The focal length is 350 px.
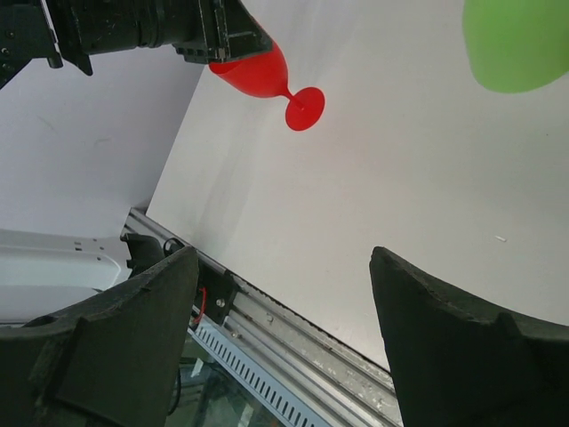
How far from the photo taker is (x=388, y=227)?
424 mm

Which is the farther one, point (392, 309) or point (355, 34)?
point (355, 34)

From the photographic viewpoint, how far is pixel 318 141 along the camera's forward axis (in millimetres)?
522

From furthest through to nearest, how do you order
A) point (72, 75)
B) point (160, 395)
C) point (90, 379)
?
point (72, 75)
point (160, 395)
point (90, 379)

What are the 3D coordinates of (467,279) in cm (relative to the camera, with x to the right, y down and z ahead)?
(18.8, 6.9, 36.0)

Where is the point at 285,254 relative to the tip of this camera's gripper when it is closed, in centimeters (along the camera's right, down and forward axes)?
(0.0, 4.4, 36.0)

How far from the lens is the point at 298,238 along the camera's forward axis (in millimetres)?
503

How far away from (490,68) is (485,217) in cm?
15.4

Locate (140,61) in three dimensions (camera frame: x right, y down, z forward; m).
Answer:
(-0.309, -0.320, 0.727)

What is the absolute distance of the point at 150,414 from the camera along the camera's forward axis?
0.317 feet

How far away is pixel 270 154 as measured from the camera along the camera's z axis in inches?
22.70

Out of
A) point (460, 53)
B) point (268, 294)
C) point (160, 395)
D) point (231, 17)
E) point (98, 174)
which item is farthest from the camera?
point (98, 174)

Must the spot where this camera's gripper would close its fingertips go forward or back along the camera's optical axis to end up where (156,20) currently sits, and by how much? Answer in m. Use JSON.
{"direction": "forward", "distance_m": 0.156}

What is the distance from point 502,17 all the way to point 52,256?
1.629 ft

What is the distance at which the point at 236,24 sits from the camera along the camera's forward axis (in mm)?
363

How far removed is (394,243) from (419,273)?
0.319 meters

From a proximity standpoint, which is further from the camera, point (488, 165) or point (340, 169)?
point (340, 169)

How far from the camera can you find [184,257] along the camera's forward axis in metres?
0.128

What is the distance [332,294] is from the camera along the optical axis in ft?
1.472

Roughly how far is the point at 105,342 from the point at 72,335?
1.1 centimetres

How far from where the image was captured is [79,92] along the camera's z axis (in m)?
0.667

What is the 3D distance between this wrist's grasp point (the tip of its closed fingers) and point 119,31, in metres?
0.263

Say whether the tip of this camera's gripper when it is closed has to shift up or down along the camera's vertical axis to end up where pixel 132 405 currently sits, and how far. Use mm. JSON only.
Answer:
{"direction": "down", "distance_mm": 31}

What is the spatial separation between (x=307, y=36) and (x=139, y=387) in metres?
0.616

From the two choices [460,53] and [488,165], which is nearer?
[488,165]

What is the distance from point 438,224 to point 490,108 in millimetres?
142

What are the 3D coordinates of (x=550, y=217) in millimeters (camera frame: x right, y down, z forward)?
(252, 4, 329)
